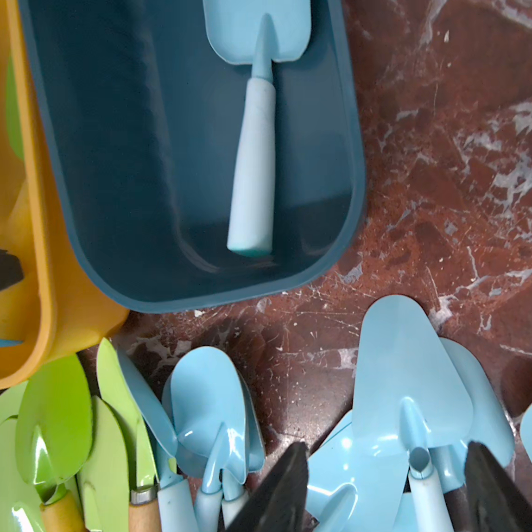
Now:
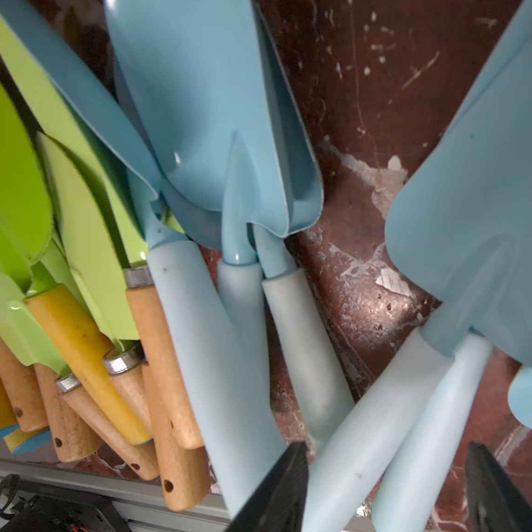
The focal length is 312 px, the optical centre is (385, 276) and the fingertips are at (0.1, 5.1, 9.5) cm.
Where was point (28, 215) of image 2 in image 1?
[71, 450]
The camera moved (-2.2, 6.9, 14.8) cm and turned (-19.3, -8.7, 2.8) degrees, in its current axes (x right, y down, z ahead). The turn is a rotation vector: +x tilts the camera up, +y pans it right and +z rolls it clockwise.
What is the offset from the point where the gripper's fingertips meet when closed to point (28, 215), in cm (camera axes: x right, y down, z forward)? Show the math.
Same point in image 1: (71, 450)
Lens distortion: small
With the camera's turn undone = (71, 450) rotated by (19.3, 8.7, -2.8) degrees = (186, 329)
Shift in x = 186 - 28 = 158 px
Pixels from centre = 186 - 385 = -199 px
Depth = (focal length × move right - pixels from centre × move ahead) / shift = (312 × (-2.2) - (-199) × 14.8) / 158 = (-686.4 - (-2945.2)) / 158 = 2258.8 / 158 = 14.3 cm
Right of the camera ≈ -16.4 cm
Down from the camera ≈ -2.6 cm
Offset = (right, down, depth) - fingertips = (-16.4, -2.6, 14.3) - (0.1, 5.1, 9.5) = (-16.5, -7.7, 4.8) cm
If I closed now, would that point be between the fingertips? no
